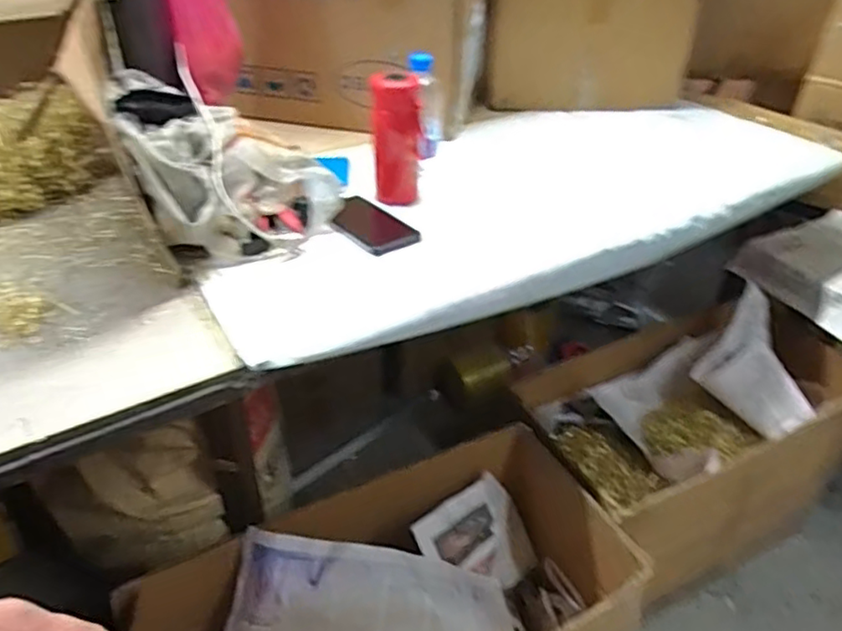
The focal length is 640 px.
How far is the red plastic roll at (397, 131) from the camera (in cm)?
88.7
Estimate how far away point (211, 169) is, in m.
0.77
